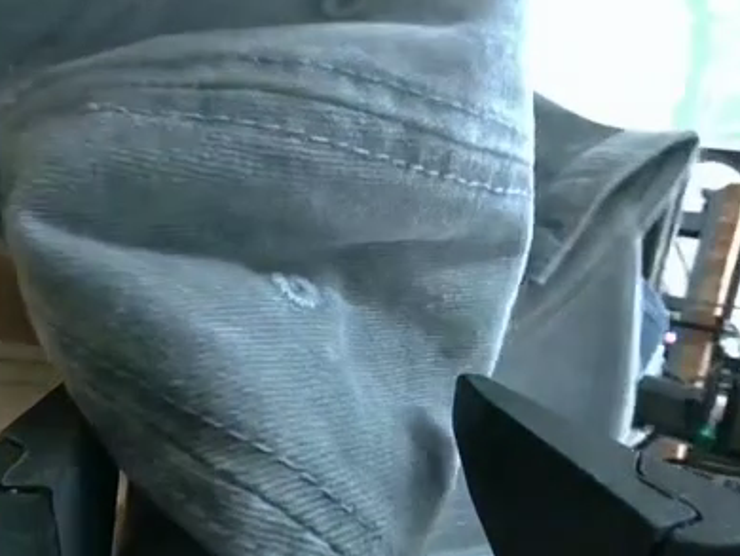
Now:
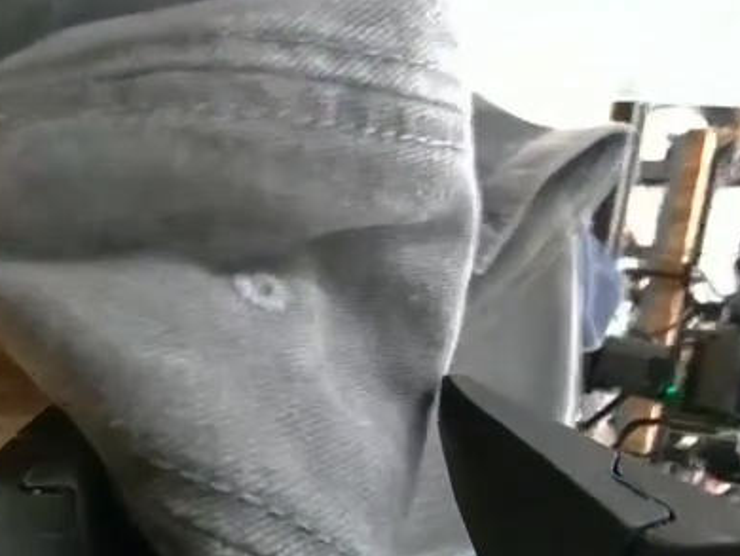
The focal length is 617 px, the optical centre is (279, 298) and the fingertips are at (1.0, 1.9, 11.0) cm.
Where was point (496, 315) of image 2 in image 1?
[553, 323]
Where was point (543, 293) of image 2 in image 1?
[605, 298]
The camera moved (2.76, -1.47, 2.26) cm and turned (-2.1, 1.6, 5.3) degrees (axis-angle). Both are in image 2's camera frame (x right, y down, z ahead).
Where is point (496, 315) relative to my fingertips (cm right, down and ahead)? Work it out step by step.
In image 1: (553, 323)
Lens distortion: small
Without the rotation = (553, 323) rotated by (2.1, -1.6, -5.3) degrees = (533, 276)
Disparity in y = 276 - 315 = -39 px
Pixels from centre = 276 - 298 = -22 px
Depth = (focal length * move down - pixels from centre * move ahead) / disparity = (617 * (-1.47) - (-22) * 2.26) / (-39) = (-906.99 - (-49.72)) / (-39) = -857.27 / (-39) = 22.0 cm
Right of the camera = (x - centre x) * depth / focal length = (496 - 279) * 22.0 / 617 = 7.7 cm
Down from the camera = (y - centre y) * depth / focal length = (315 - 298) * 22.0 / 617 = 0.6 cm
Offset = (right, down, depth) - fingertips = (7.7, 0.6, 22.0) - (1.0, 1.9, 11.0) = (6.7, -1.3, 11.0) cm
Would the fingertips close on that exact spot? no
